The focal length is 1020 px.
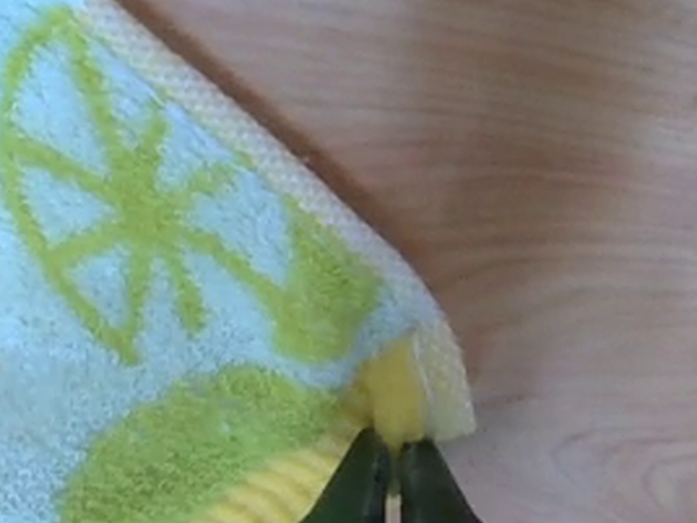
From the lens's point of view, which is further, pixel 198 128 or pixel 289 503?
pixel 289 503

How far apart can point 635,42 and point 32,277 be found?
81 mm

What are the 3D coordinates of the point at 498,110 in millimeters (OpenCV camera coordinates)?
(17, -17, 119)

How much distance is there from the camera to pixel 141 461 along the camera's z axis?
14.6 cm

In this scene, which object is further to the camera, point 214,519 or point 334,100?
point 214,519

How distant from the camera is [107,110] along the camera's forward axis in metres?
0.125

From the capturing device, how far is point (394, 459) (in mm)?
134

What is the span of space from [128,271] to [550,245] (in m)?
0.054

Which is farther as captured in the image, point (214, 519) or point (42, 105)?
point (214, 519)

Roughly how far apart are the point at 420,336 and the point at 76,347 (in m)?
0.047

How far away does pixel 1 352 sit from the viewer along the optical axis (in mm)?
142

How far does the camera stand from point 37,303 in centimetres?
13.8

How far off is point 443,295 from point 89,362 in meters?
0.050

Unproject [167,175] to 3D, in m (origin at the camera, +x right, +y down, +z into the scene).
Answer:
(-0.022, -0.010, 0.128)

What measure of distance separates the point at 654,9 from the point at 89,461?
0.097 metres

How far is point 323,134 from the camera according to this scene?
12.5 cm

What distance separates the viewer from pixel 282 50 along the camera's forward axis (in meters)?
0.120

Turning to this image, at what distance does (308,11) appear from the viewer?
117 mm

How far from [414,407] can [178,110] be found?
51 mm

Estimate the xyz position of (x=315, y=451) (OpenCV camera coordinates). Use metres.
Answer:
(-0.005, 0.027, 0.143)

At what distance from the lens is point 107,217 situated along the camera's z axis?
131mm
